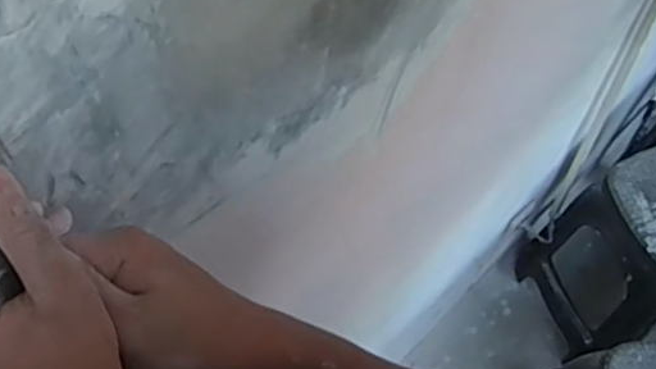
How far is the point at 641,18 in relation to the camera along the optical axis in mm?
1083

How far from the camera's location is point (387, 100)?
591 millimetres

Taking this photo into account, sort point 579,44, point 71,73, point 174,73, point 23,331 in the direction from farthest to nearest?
1. point 579,44
2. point 174,73
3. point 71,73
4. point 23,331

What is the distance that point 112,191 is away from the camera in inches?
15.63

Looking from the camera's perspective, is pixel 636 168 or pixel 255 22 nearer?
pixel 255 22

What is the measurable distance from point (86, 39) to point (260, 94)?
150 mm

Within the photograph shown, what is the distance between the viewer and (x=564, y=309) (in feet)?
5.439

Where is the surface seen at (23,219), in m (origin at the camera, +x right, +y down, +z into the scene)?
(-0.123, 0.014, 0.293)

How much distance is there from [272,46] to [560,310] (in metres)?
1.421

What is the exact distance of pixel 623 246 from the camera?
1390 millimetres

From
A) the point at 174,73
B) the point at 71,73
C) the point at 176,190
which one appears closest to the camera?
the point at 71,73

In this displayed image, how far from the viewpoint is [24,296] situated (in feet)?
0.973

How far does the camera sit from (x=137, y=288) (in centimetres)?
33.1

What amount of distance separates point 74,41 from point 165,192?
14.5 cm

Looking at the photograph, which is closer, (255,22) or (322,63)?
(255,22)

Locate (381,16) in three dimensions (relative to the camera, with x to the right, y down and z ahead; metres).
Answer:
(0.037, -0.116, 0.492)

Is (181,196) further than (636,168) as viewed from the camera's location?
No

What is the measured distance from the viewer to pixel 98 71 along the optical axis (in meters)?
0.329

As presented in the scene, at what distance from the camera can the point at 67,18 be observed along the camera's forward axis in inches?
11.66

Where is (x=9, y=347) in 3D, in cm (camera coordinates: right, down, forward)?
(-12.2, 6.3, 27.8)

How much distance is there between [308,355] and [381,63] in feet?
0.832

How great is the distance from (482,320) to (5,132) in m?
1.605

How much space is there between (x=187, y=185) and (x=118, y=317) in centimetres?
14.0
